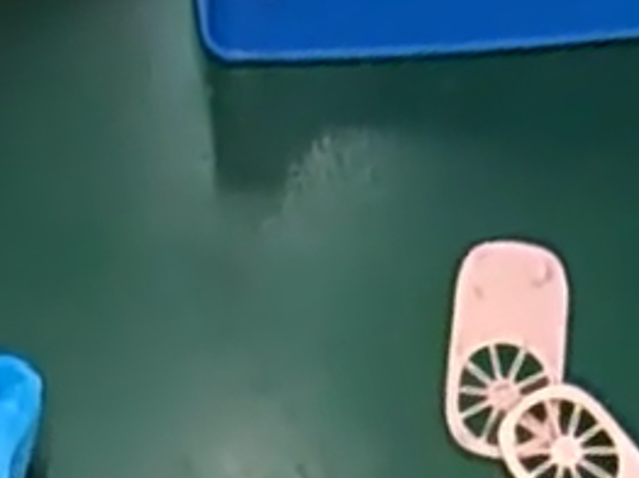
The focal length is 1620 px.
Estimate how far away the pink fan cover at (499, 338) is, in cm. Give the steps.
Opposite edges: (515, 240), (496, 461)
True size ≈ 5.6 cm
Size in the image = √((515 − 496)² + (461 − 240)²) = 222 px
Depth = focal length × true size ÷ size in the image = 1620 × 5.6 ÷ 222 = 40.9 cm
